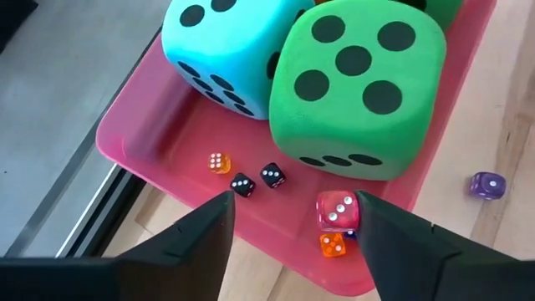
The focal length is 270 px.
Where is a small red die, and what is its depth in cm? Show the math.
Position in the image: (337, 205)
Endpoints: (337, 191), (337, 231)
Span in the image = 231 - 191 = 40 px
True span ≈ 1.5 cm
Distance = focal length · true span / span in the image = 270 · 1.5 / 40 = 10.1 cm
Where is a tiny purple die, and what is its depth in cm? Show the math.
Position in the image: (487, 184)
Endpoints: (487, 172), (487, 199)
Span in the image = 199 - 172 = 27 px
True span ≈ 1.6 cm
Distance = focal length · true span / span in the image = 270 · 1.6 / 27 = 16.0 cm
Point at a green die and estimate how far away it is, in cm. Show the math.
Position in the image: (359, 68)
Endpoints: (276, 68), (433, 103)
Span in the image = √((433 - 276)² + (103 - 68)²) = 161 px
True span ≈ 7.4 cm
Distance = focal length · true span / span in the image = 270 · 7.4 / 161 = 12.4 cm
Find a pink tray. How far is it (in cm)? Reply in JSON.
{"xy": [164, 126], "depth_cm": 22.2}
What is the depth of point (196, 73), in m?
0.176
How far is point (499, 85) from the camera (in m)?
0.186
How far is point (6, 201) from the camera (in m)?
1.407
